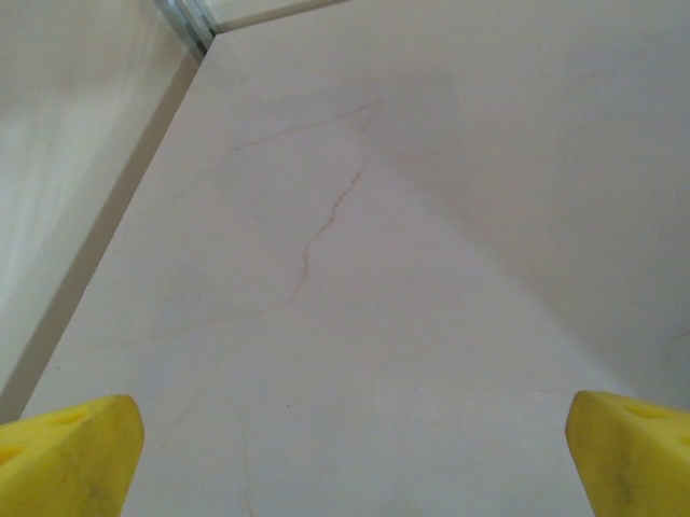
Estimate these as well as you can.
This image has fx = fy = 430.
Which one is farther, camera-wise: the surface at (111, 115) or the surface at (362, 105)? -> The surface at (111, 115)
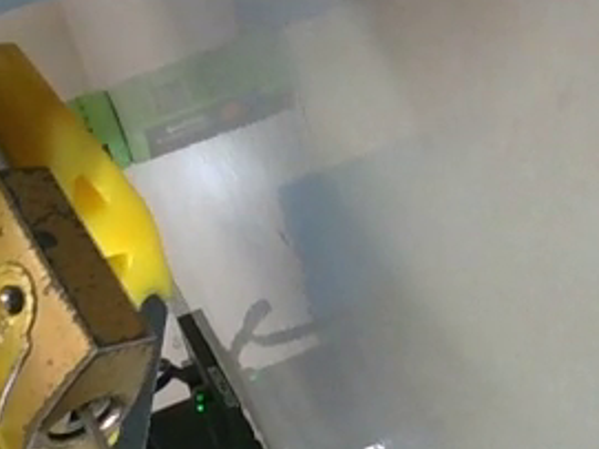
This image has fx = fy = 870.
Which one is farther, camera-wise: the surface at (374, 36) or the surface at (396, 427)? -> The surface at (396, 427)
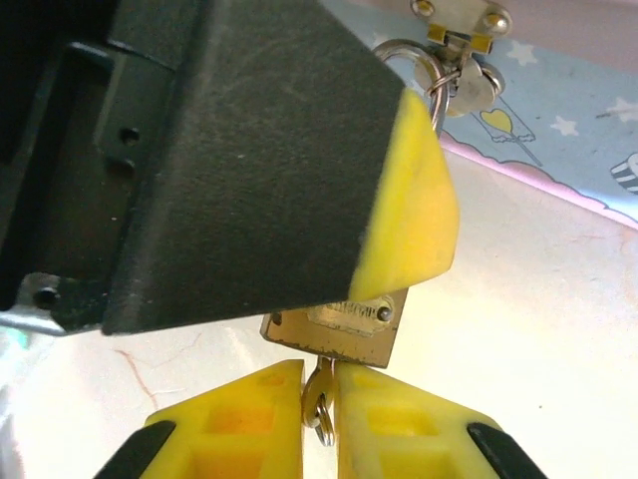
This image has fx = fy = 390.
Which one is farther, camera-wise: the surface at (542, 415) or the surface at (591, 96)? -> The surface at (542, 415)
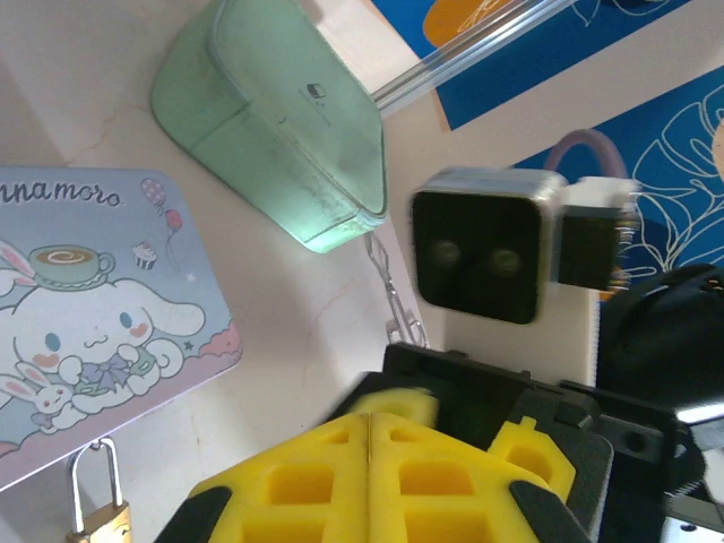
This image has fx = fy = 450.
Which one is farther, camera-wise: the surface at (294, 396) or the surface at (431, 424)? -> The surface at (294, 396)
